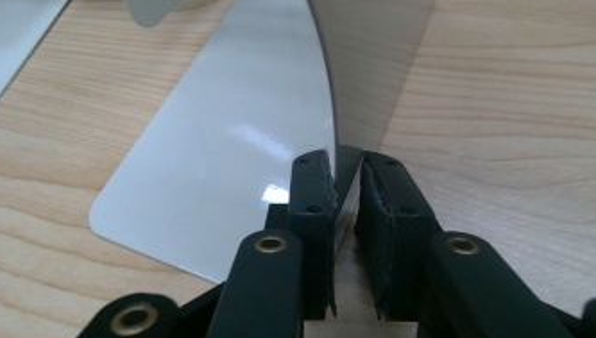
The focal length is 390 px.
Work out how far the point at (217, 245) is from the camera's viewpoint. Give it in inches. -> Its depth is about 4.8 in.
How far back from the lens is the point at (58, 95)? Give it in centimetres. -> Approximately 17.3 cm.
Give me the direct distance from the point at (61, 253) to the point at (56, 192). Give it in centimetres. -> I get 2.6 cm.
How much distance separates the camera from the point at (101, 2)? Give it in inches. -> 8.1 in.
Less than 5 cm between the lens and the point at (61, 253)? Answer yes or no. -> No
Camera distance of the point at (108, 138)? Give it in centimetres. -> The point at (108, 138) sits about 15.4 cm away.
